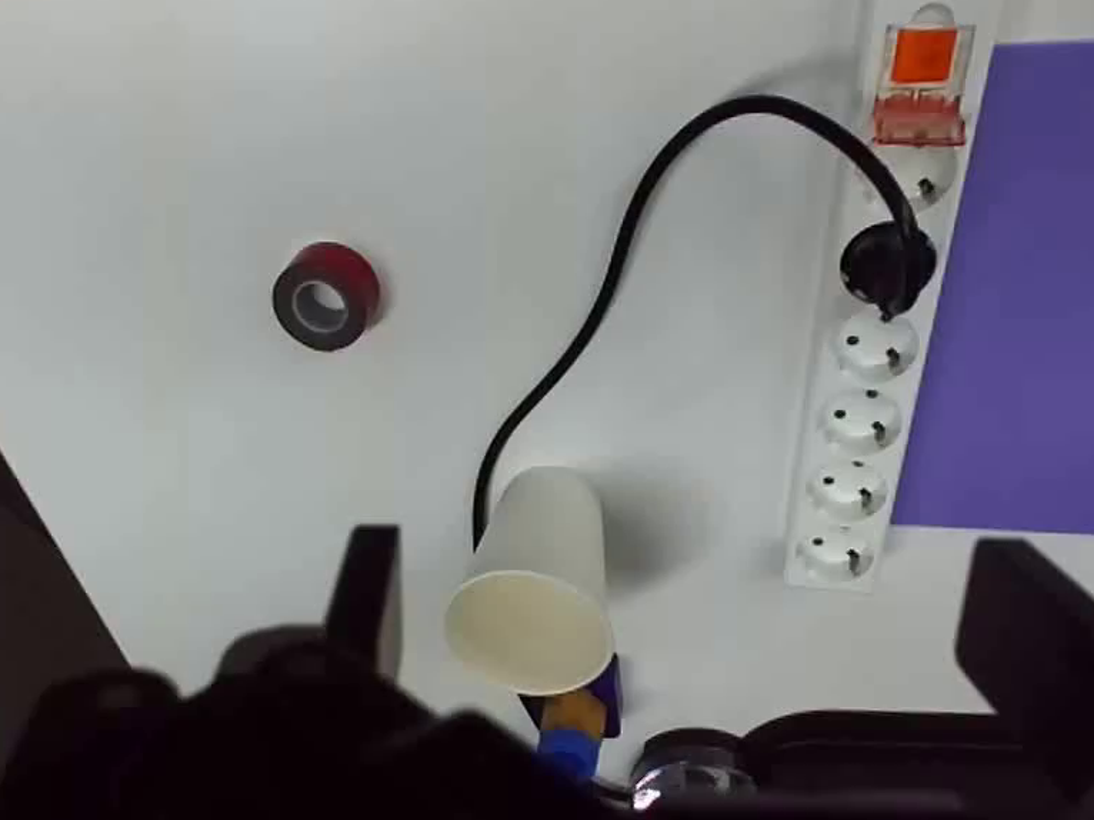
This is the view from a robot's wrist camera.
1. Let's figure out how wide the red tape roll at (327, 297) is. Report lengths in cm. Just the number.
5.6
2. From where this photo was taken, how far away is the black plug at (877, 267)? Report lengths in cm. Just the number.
45.2
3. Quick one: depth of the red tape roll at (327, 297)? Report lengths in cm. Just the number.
54.0
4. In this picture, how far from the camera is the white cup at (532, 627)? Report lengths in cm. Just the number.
54.7
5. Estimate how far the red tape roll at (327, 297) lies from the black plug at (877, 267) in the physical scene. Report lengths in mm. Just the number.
266
